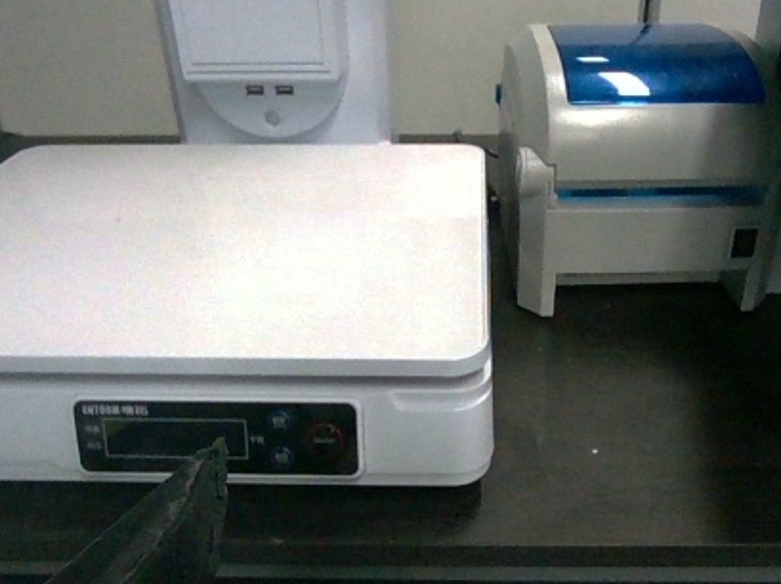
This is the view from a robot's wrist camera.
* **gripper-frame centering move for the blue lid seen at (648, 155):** 10 cm to the right, then 10 cm down
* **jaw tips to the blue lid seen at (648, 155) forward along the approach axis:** 39 cm
